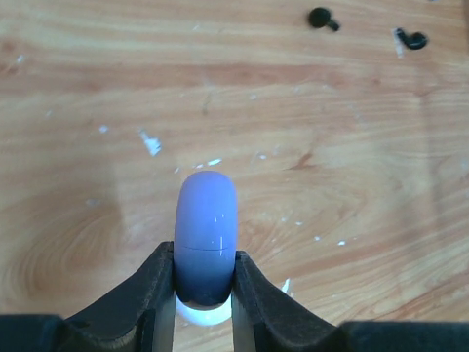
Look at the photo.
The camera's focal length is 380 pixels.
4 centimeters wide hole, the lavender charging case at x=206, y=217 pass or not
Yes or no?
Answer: Yes.
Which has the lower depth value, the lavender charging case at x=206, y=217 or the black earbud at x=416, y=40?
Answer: The lavender charging case.
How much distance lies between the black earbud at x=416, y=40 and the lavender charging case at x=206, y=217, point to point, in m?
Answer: Around 0.324 meters.
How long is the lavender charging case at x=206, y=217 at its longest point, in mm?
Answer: Around 45 millimeters.
